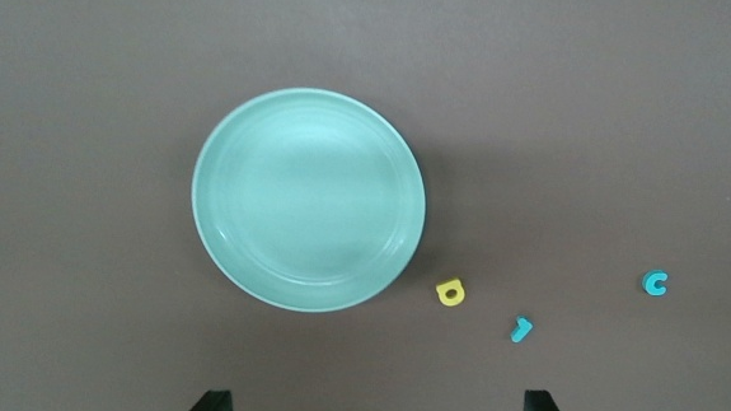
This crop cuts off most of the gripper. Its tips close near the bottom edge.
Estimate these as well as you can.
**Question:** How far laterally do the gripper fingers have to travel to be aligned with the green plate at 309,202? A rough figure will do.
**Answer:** Left: 3 in.

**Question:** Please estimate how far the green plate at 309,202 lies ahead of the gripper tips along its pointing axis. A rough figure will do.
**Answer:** 11 in.

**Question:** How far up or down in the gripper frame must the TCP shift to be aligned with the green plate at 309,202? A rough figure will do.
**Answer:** Up: 2 in.

